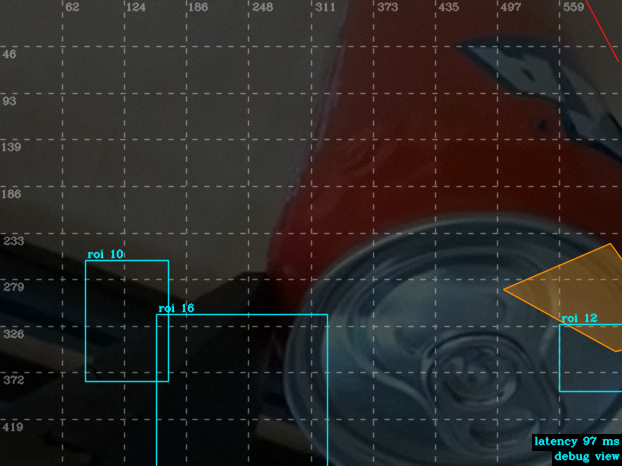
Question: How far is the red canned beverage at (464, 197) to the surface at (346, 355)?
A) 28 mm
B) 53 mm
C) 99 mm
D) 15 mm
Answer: A

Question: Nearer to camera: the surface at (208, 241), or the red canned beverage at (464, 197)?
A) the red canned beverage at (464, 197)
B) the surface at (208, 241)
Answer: A

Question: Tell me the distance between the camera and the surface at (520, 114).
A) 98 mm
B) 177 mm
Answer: A

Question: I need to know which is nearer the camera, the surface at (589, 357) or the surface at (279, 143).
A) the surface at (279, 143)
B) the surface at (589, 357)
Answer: B

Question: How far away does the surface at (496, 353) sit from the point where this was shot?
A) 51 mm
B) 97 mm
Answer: B

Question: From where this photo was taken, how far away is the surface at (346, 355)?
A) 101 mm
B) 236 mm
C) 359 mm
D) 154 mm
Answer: A

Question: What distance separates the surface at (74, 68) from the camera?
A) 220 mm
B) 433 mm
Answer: A

